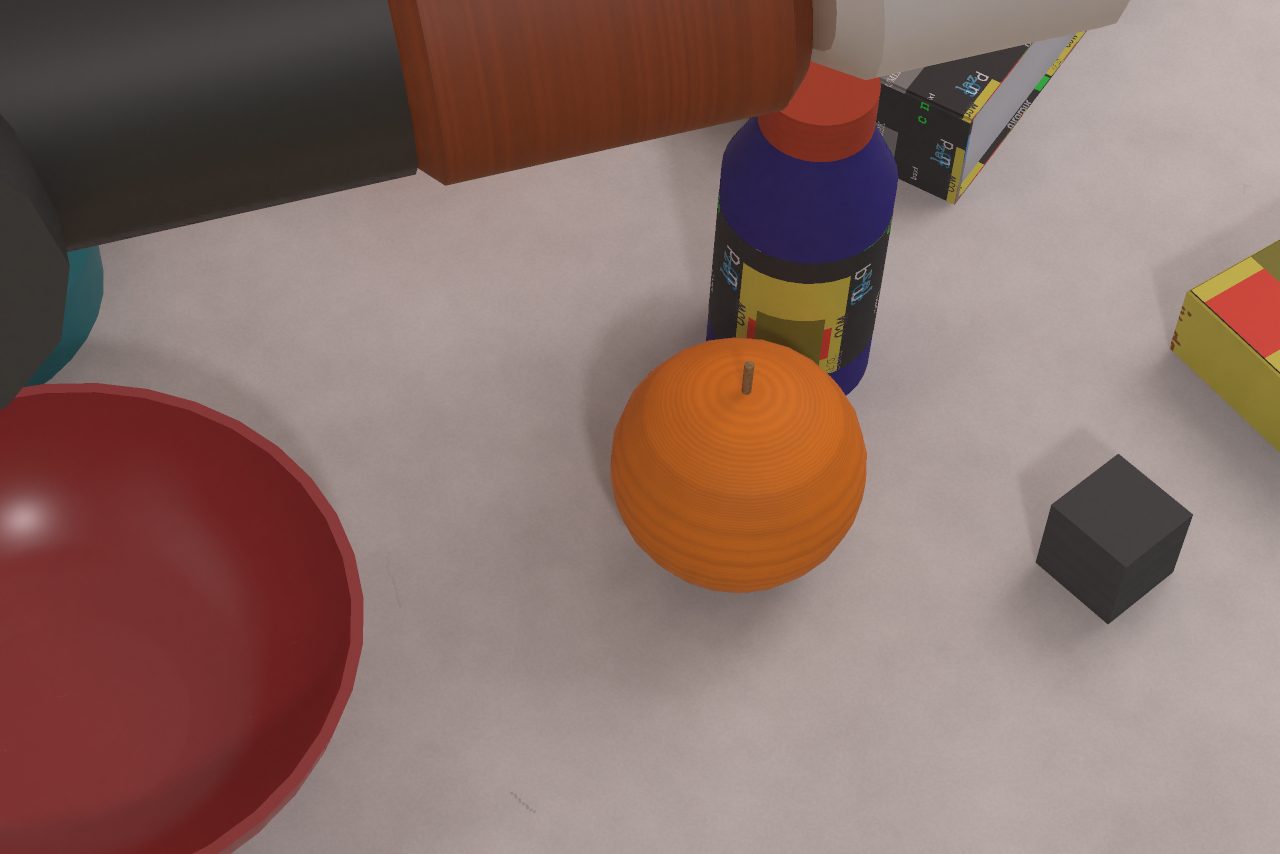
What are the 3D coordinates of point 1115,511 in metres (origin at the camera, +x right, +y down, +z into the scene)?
(0.122, 0.022, 0.666)

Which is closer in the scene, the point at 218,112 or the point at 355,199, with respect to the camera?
the point at 218,112

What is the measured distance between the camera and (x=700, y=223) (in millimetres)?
758

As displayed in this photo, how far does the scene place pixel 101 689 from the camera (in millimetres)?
648

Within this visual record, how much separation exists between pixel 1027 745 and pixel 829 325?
4.83 inches

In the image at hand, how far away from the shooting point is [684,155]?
775 millimetres

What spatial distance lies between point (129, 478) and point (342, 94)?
38.7 cm

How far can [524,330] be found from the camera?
731 mm

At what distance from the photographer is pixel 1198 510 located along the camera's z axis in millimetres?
700

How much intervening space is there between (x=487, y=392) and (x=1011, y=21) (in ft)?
1.421

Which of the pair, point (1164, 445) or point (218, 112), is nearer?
point (218, 112)

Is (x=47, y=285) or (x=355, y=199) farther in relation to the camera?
(x=355, y=199)

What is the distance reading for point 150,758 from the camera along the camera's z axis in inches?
25.04

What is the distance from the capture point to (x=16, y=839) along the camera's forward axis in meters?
0.620

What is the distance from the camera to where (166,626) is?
25.97 inches

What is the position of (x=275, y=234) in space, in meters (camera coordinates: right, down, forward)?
(-0.105, -0.056, 0.750)

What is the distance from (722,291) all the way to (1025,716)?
0.455 feet
